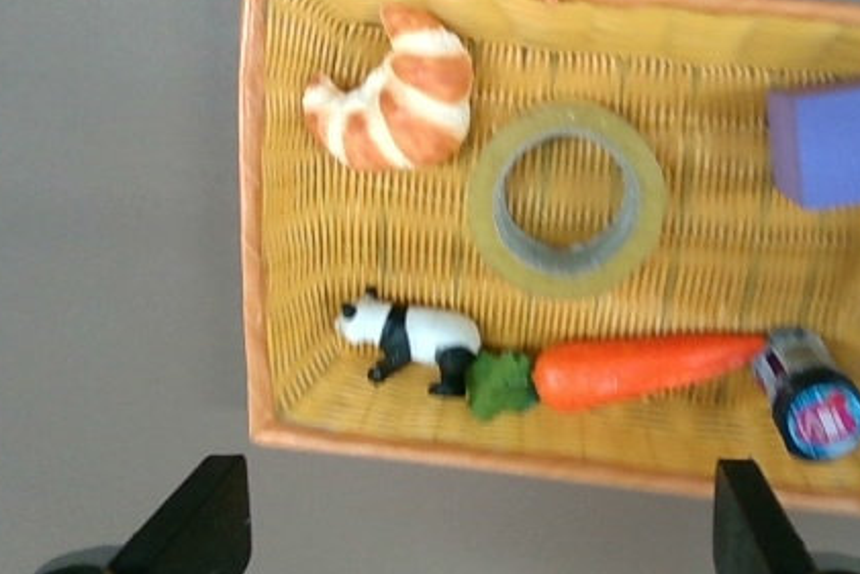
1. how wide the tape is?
It's about 11.1 cm across.
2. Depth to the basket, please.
Approximately 47.0 cm.
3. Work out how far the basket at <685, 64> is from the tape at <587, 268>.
That's roughly 13.5 cm.
